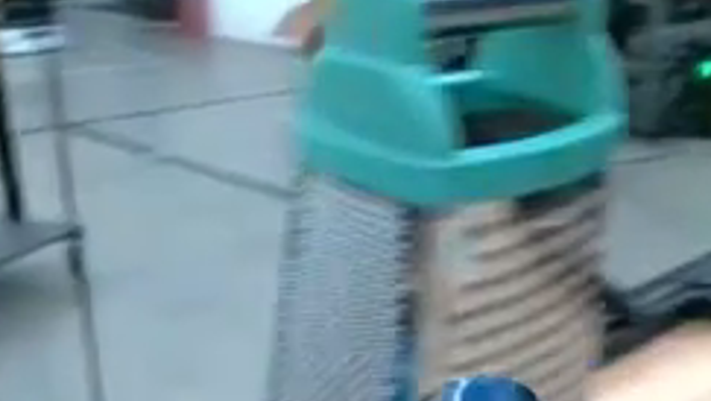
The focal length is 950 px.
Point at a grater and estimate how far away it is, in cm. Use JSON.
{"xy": [443, 232], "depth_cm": 29.6}
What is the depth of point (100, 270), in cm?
317.8
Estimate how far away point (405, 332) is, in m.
0.310
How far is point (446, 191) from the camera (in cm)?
28.7
